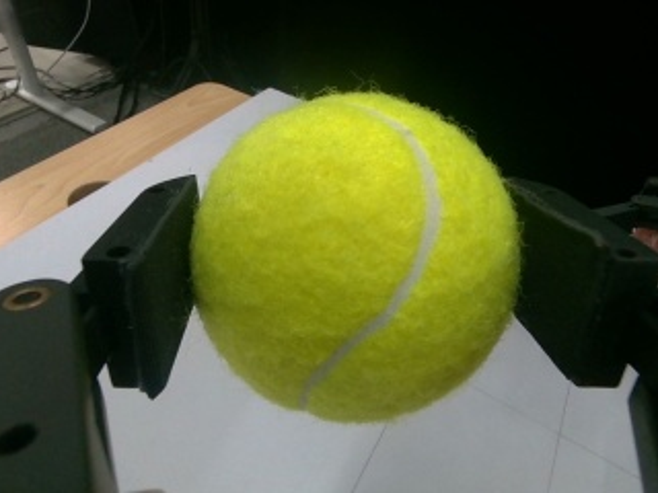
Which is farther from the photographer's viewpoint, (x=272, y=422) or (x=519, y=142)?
(x=519, y=142)

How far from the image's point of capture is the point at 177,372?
271mm

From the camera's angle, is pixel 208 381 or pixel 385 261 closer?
pixel 385 261

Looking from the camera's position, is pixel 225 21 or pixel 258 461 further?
pixel 225 21

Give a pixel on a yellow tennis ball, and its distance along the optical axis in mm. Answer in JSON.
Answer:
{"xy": [356, 255], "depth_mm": 75}

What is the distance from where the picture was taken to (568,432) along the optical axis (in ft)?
0.91

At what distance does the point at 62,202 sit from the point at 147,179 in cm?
8.0

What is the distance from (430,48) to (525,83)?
9.48 inches

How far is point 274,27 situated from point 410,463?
1398 millimetres

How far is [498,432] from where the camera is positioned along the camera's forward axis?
271 millimetres

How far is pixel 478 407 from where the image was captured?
0.28 meters

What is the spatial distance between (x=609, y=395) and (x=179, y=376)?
28.0 centimetres

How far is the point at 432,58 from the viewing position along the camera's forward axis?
3.441ft

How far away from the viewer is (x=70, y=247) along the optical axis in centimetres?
33.2

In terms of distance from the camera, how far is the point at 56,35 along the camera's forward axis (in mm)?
1700

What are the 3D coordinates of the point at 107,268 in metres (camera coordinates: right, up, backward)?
(-0.036, -0.004, -0.072)

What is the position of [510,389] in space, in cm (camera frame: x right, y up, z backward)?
(11.9, -9.4, -29.4)

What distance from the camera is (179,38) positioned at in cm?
152.7
